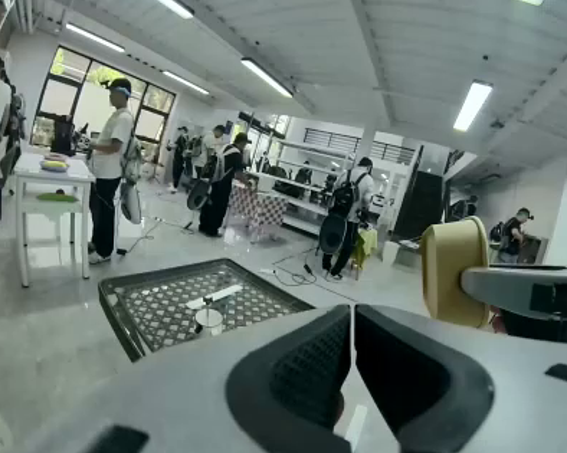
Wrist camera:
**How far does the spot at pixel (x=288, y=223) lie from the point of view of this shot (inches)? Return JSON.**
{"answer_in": 194.5}

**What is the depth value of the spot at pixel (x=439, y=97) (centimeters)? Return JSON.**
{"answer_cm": 222.1}

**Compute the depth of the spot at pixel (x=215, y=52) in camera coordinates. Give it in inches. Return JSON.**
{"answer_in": 128.2}

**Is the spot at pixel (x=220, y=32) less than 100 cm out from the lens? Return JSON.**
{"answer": false}

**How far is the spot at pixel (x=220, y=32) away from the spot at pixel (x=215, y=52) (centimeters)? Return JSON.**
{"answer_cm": 110.0}

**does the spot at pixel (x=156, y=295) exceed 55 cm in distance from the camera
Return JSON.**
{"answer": true}

